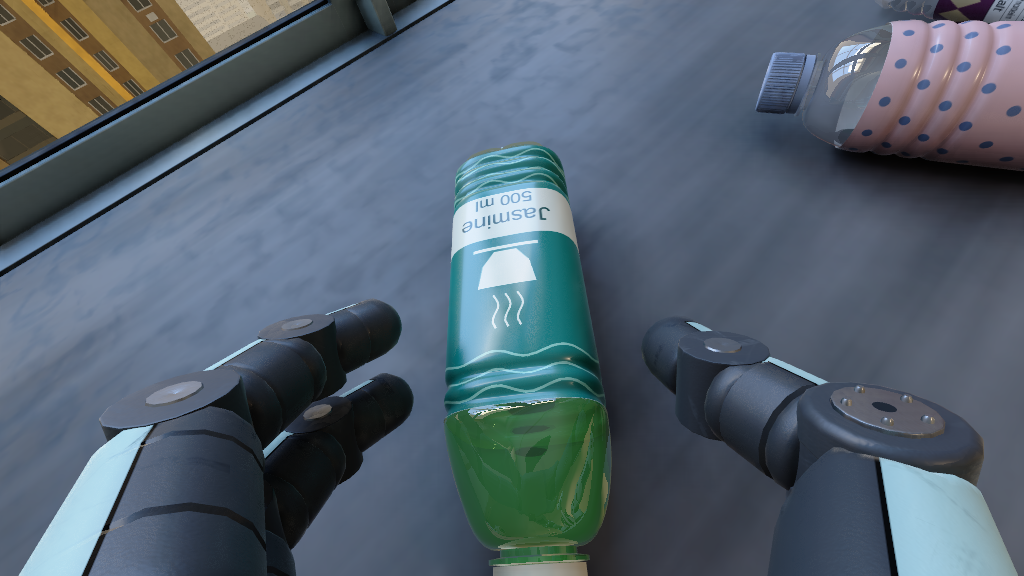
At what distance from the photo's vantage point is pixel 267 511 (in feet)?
0.30

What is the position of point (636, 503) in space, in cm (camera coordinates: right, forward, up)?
(4.9, 16.0, -8.5)

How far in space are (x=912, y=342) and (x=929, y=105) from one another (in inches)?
4.40

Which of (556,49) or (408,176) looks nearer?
(408,176)

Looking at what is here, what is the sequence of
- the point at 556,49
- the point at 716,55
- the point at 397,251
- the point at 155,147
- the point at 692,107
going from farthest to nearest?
1. the point at 155,147
2. the point at 556,49
3. the point at 716,55
4. the point at 692,107
5. the point at 397,251

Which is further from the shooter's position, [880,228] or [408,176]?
[408,176]

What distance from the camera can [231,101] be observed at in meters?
0.41

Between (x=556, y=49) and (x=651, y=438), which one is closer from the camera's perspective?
(x=651, y=438)

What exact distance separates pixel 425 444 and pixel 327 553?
0.06m

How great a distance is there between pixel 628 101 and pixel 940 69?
0.16 metres

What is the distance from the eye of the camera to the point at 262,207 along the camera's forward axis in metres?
0.31

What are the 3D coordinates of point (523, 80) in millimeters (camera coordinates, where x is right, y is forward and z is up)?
(10, 343, 175)

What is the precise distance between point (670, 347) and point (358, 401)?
4.17 inches

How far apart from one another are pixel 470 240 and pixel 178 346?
0.21 meters

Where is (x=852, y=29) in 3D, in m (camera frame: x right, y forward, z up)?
(0.249, 0.297, 0.189)

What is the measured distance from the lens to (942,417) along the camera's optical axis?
0.08 meters

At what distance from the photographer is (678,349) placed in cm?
12.2

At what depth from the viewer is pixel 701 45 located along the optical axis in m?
0.32

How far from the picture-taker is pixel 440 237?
0.855 ft

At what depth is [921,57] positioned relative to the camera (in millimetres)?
187

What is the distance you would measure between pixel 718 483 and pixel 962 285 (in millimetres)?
146

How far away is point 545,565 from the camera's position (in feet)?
0.39

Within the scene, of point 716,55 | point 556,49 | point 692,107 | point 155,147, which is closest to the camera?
point 692,107
